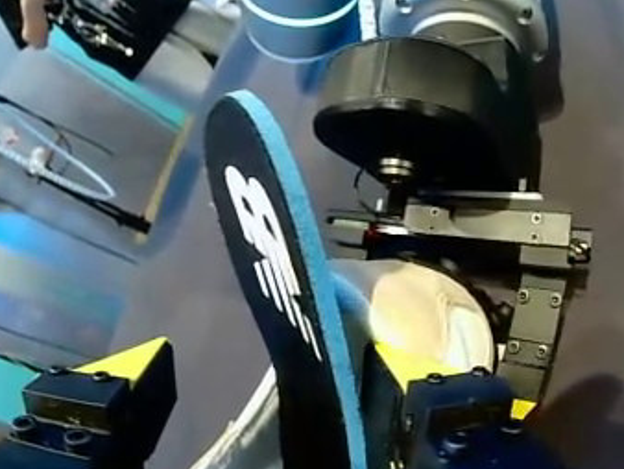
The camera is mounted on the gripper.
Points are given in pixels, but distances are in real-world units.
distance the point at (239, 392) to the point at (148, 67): 1067 mm
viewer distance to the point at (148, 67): 1021 mm
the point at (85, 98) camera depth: 1891 mm
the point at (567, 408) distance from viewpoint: 143 mm
